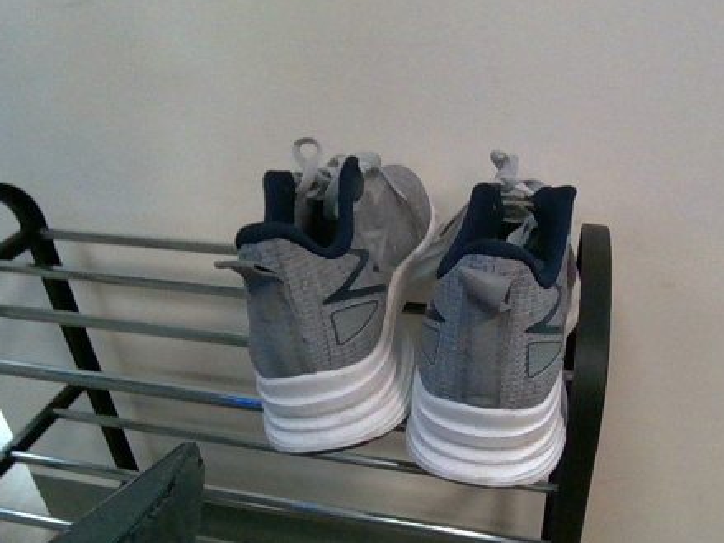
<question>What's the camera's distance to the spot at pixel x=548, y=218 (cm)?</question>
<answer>Roughly 31.3 cm.</answer>
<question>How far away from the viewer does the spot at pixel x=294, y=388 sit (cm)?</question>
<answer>Approximately 33.1 cm.</answer>
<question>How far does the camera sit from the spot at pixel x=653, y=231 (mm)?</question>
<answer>470 mm, roughly.</answer>
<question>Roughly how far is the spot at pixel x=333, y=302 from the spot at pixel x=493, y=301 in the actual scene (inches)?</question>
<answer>That's roughly 3.2 in.</answer>
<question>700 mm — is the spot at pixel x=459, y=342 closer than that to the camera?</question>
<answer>yes</answer>
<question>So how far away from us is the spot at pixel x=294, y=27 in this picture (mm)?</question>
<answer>Close to 474 mm.</answer>
